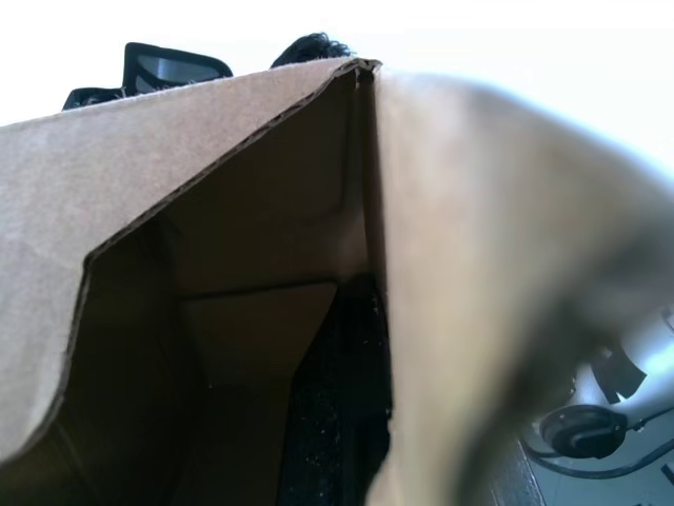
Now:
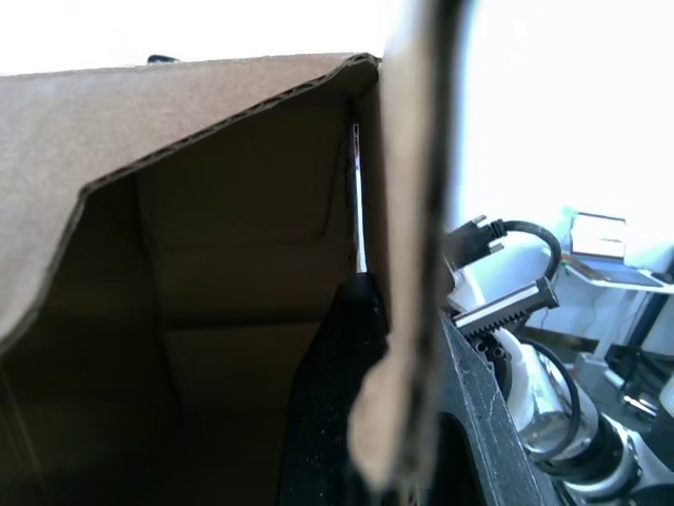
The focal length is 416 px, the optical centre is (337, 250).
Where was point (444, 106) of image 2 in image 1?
moved
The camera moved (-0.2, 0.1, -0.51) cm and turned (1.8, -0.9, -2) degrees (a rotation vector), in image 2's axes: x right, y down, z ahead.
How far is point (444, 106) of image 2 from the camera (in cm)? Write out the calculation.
Match in image 1: it moved, so can't triangulate
Estimated depth ≈ 6.9 cm
